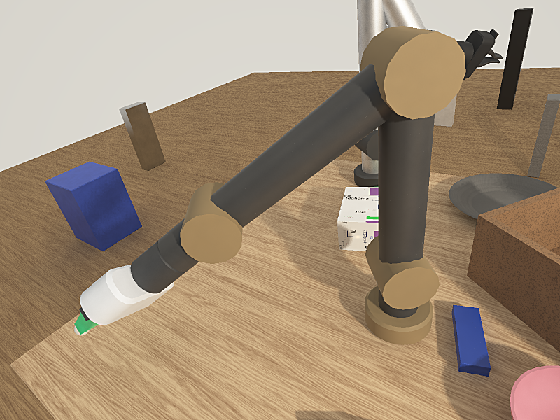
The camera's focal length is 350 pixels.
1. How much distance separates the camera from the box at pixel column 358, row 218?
0.634 metres
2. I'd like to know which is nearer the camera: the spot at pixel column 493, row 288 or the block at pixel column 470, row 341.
the block at pixel column 470, row 341
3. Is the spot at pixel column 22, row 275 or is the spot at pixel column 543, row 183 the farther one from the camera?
the spot at pixel column 22, row 275
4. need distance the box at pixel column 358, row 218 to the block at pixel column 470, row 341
0.262 metres
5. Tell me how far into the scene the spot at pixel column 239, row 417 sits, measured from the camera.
0.428 metres
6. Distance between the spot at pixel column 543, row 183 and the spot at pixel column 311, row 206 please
0.489 metres
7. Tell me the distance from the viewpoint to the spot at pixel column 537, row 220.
0.538 metres
